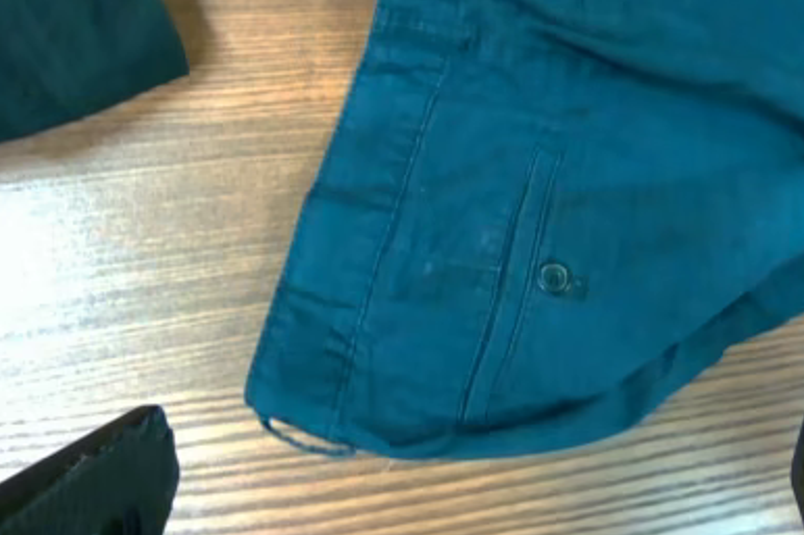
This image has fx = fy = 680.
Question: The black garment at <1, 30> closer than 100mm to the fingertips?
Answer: No

